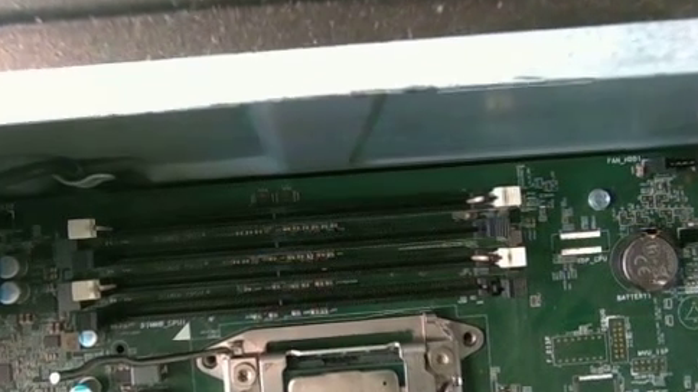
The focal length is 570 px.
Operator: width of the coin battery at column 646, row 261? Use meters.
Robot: 0.024
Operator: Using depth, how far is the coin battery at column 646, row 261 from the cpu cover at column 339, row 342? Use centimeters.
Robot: 11.4
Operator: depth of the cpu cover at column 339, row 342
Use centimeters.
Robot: 20.4
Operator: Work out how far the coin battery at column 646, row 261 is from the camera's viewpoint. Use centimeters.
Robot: 20.3
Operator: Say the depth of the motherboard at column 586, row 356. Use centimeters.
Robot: 20.8
